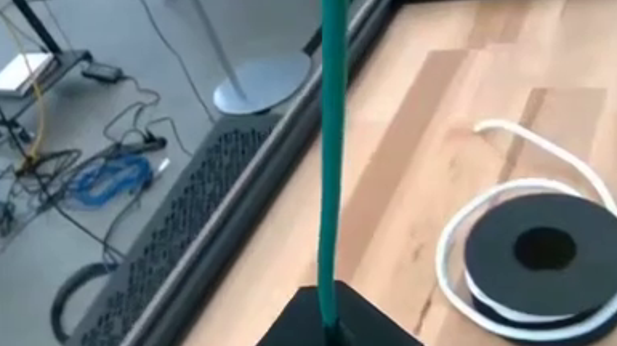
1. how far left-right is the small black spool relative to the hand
right by 0.115m
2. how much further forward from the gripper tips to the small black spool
0.121m
